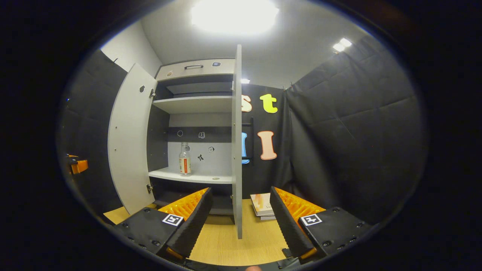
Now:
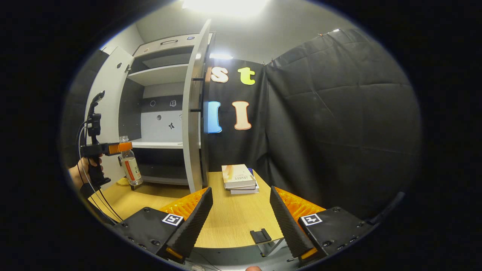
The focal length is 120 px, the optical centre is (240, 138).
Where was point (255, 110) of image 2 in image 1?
[279, 139]
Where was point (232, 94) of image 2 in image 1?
[257, 124]
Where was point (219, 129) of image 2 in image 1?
[246, 161]
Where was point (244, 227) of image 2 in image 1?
[277, 247]
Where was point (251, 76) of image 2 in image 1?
[273, 104]
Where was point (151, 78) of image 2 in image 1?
[178, 107]
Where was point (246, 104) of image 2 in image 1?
[271, 133]
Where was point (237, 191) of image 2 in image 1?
[266, 217]
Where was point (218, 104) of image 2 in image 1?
[245, 135]
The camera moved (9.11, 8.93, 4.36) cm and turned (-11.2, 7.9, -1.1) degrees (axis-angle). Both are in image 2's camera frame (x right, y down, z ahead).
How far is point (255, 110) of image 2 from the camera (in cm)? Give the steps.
Same point in image 1: (279, 139)
Lens distortion: small
With the camera's turn undone = (279, 139) rotated by (11.2, -7.9, 1.1) degrees = (262, 116)
Shift in x = 262 - 255 = 7 px, too small to triangulate
Estimated depth: about 114.7 cm
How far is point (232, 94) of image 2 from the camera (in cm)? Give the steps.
Same point in image 1: (257, 124)
Lens distortion: too large to triangulate
Estimated depth: about 106.0 cm
